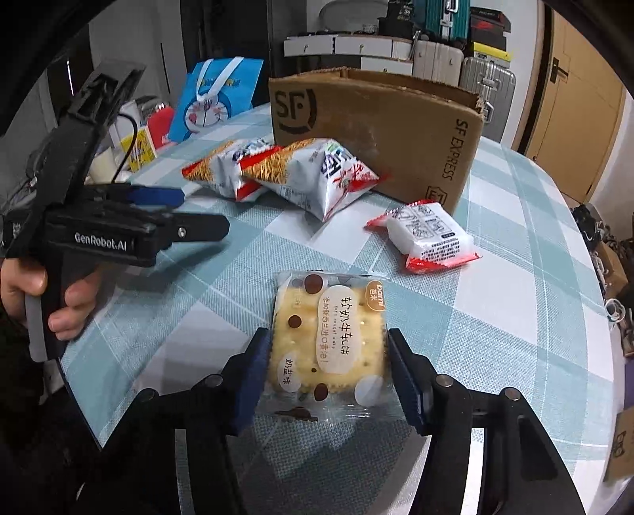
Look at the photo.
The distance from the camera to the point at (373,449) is 4.2 in.
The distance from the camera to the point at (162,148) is 25.5 in.
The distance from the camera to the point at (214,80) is 18.2 in.
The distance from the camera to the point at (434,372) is 3.1 in.
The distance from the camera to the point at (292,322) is 4.6 in.
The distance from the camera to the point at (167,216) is 4.8 in.
